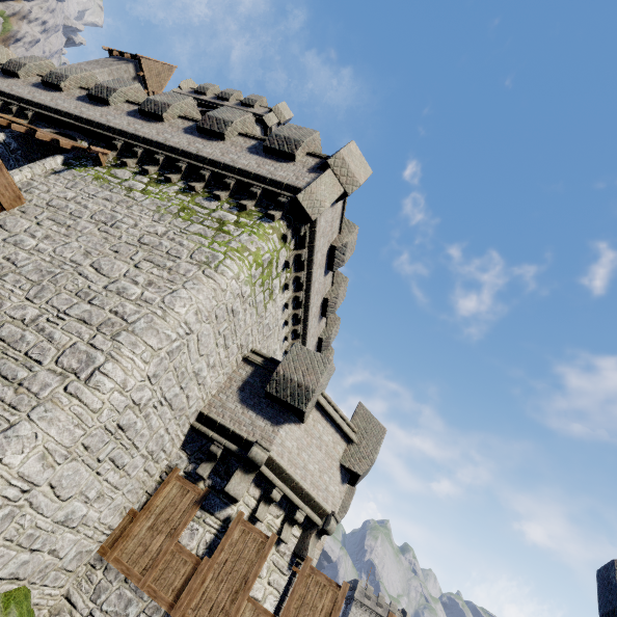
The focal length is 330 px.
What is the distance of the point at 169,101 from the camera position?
13292 millimetres

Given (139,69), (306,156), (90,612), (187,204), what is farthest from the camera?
(139,69)

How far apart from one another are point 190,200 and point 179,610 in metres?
10.2

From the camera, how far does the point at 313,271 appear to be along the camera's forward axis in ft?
40.4

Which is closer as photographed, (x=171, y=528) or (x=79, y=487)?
(x=79, y=487)

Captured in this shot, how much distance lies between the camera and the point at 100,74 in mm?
26478

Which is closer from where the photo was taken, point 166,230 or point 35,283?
point 35,283

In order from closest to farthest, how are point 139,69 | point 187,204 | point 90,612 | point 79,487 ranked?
point 79,487 → point 90,612 → point 187,204 → point 139,69

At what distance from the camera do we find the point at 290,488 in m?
9.42

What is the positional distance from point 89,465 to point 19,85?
18118mm

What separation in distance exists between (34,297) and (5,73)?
16.4 metres

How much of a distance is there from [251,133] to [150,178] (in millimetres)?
4394

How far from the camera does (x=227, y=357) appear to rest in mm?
9809

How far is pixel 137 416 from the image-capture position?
7.08m

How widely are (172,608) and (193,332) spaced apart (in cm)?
577

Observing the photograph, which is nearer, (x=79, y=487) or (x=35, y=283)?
(x=79, y=487)

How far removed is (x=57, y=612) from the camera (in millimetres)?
7030

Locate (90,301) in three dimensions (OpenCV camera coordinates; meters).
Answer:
(-4.76, -0.16, 7.32)

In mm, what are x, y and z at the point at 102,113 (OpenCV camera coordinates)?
(-8342, -7902, 13353)

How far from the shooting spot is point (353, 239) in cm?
1396

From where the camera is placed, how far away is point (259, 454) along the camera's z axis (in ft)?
28.7

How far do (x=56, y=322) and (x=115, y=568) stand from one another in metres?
5.61

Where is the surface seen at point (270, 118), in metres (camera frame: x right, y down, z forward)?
(-3.07, -15.40, 26.62)
